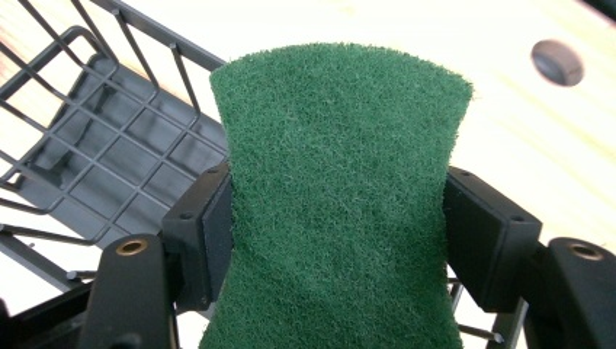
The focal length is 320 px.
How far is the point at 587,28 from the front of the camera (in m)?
0.30

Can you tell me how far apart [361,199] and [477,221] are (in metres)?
0.03

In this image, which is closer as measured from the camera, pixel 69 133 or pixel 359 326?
pixel 359 326

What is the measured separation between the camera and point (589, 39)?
0.29 meters

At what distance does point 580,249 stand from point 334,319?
0.179ft

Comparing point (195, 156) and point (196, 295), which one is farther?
point (195, 156)

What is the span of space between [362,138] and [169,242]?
1.99 inches

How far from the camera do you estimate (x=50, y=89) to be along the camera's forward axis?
16.1cm

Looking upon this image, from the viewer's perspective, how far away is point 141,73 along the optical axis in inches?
8.78

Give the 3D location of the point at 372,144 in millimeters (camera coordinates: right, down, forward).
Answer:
(16, -7, 78)

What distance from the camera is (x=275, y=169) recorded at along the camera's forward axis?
0.08 m

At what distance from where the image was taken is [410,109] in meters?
0.08

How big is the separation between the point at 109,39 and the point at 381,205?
245 millimetres

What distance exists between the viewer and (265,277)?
0.263 ft

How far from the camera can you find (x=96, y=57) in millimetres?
175

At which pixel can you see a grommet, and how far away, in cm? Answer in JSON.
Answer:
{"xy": [557, 61], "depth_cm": 29.7}

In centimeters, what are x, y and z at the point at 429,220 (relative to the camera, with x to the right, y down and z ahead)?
(3.2, 1.2, 8.2)

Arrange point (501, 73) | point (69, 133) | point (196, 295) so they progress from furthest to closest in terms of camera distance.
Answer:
point (501, 73)
point (69, 133)
point (196, 295)
